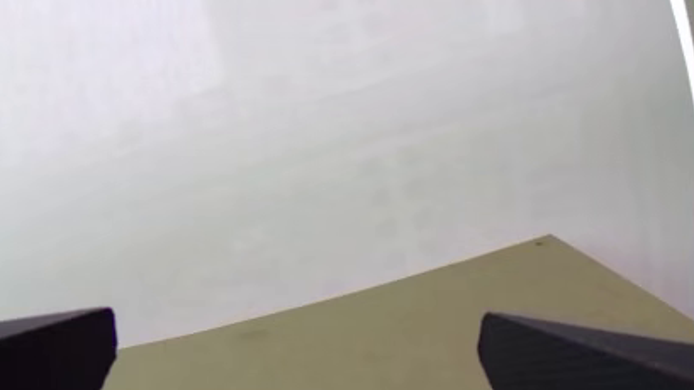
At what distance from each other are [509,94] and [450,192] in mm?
123

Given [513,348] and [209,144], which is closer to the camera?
[513,348]

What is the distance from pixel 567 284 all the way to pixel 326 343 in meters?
0.21

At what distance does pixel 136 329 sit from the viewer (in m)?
0.58

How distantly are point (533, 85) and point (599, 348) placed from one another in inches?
22.57

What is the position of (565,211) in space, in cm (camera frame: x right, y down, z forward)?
(24.8, 1.9, 62.8)

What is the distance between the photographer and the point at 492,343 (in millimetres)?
105

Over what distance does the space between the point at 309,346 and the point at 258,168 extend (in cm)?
19.2

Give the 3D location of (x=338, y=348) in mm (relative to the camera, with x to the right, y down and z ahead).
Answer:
(-6, 124, 462)

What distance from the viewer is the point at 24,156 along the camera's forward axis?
1.785 feet

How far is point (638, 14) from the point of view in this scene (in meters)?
0.61

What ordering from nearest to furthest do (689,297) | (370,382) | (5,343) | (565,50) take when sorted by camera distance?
(5,343) < (370,382) < (565,50) < (689,297)

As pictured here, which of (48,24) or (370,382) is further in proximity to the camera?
(48,24)

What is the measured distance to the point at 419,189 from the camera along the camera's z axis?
600mm

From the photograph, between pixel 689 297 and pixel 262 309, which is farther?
pixel 689 297

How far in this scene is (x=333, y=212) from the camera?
0.59 m

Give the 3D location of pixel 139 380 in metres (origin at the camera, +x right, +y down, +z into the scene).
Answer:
(-0.181, 0.167, 0.476)

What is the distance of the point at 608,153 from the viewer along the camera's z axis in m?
0.63

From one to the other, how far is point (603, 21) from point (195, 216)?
49.9 centimetres

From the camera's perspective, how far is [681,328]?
12.77 inches

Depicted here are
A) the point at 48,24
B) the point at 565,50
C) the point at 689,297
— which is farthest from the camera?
the point at 689,297

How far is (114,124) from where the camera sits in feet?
1.81

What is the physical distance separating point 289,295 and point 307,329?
0.09 metres
